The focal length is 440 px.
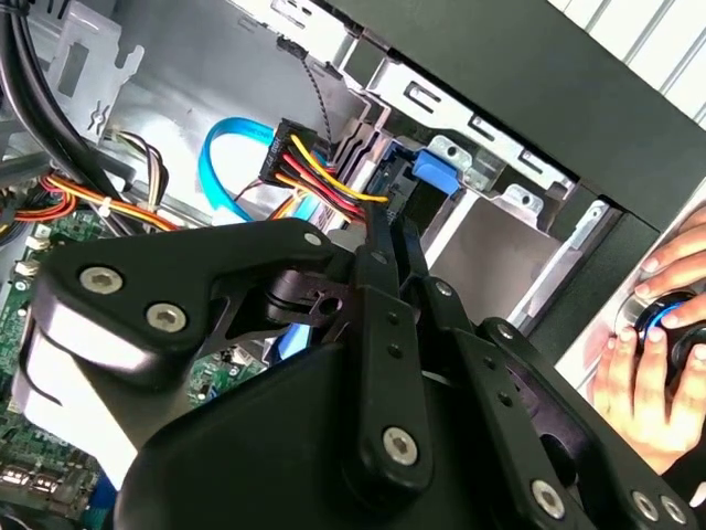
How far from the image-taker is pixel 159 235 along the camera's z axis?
8.6 centimetres

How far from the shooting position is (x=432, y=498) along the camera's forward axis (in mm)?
67

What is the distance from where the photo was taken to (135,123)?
0.284 m

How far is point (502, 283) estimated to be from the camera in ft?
0.728

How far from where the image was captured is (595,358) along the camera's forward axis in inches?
15.71

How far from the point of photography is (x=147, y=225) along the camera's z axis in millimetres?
242

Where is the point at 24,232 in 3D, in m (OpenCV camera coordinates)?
(-0.225, -0.021, 0.296)

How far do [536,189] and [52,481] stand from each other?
0.420 metres

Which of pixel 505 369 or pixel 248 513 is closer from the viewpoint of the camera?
pixel 248 513

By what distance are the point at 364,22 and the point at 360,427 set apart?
11.0cm

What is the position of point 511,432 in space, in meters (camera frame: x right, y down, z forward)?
(0.028, 0.029, 0.075)

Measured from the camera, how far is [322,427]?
7.0 cm

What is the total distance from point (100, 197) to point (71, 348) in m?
0.158

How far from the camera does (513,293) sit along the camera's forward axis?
0.208m

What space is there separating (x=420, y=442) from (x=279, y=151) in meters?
0.124

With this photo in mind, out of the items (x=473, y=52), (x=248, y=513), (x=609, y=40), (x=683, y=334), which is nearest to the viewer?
(x=248, y=513)

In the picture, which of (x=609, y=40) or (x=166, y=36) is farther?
(x=609, y=40)

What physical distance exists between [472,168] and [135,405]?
0.134m

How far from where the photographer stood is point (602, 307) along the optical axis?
6.61 inches

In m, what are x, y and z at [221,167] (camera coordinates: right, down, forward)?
(-0.090, -0.066, 0.301)

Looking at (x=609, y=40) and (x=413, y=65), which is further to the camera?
(x=609, y=40)

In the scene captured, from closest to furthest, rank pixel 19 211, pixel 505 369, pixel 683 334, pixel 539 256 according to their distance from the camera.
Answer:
pixel 505 369 < pixel 539 256 < pixel 19 211 < pixel 683 334
